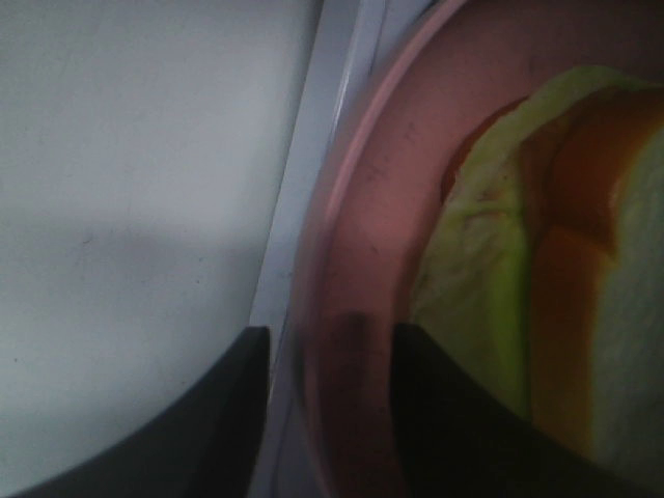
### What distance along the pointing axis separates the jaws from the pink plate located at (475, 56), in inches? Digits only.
1.8

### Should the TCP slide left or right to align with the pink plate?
right

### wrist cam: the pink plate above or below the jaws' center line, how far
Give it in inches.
up 2.6

